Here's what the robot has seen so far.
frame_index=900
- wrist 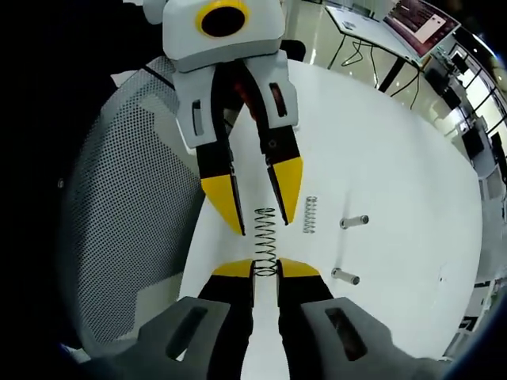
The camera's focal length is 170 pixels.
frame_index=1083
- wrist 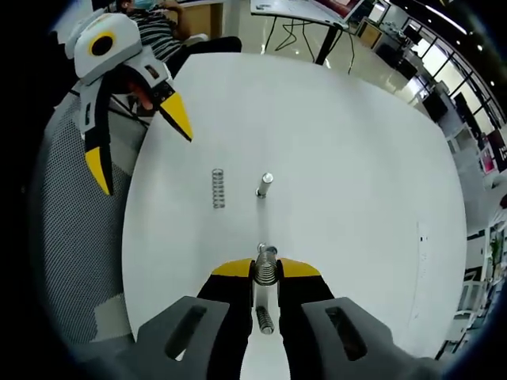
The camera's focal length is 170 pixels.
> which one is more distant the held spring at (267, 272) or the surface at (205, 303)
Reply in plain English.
the held spring at (267, 272)
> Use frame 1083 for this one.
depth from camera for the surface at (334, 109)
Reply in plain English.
Around 30.8 centimeters.
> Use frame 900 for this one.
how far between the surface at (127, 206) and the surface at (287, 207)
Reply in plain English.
18.4 centimeters
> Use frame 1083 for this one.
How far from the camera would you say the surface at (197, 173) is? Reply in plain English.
22.9 centimeters from the camera.
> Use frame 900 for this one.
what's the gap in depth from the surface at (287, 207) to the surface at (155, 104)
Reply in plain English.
Close to 3.9 centimeters.
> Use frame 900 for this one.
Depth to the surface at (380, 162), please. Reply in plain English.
Roughly 26.3 centimeters.
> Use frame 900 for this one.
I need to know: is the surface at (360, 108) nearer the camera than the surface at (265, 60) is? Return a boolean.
false
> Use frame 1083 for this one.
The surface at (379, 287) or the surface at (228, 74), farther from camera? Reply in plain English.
The surface at (228, 74), I'd say.
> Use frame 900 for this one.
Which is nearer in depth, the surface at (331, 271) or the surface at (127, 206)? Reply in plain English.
The surface at (127, 206), by the look of it.
